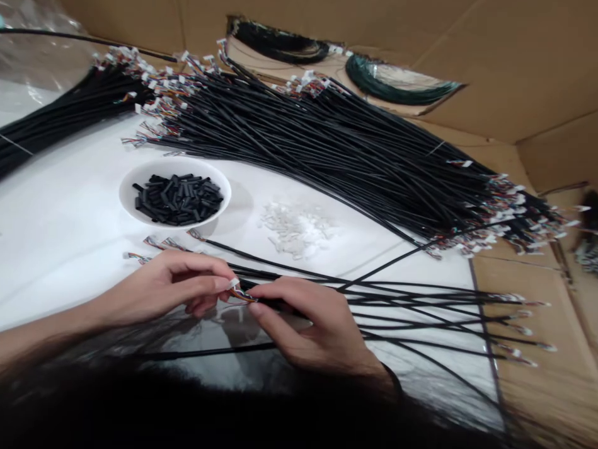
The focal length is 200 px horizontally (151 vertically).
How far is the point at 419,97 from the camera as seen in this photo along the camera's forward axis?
489mm

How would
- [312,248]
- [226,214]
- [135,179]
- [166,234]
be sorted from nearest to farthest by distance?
[135,179] < [166,234] < [226,214] < [312,248]

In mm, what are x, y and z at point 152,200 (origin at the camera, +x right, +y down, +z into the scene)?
(-169, -37, 198)

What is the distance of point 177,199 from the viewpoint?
8.53 inches

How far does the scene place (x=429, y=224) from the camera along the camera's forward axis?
0.37m

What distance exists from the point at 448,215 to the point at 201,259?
0.34m

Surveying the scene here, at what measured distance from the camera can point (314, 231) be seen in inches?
11.64

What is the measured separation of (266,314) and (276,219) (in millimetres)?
156

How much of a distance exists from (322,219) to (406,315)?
0.631 feet

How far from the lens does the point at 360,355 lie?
0.553ft

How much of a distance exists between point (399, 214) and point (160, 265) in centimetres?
34.6

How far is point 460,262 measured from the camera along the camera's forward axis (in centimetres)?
38.4

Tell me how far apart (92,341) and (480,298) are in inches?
19.24

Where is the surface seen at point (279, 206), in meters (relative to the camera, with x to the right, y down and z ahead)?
(-0.029, -0.034, 0.281)

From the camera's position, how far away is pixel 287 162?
0.975 ft

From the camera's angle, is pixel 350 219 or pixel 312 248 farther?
pixel 350 219

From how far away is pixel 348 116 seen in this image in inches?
14.46

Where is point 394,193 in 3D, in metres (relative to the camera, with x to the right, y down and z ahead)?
(0.136, -0.062, 0.344)

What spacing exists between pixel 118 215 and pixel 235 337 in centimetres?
23.2

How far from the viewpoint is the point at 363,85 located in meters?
0.45

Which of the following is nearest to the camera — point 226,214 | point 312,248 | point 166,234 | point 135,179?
point 135,179

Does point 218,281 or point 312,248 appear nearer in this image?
point 218,281

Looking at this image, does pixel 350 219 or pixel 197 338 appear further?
pixel 350 219
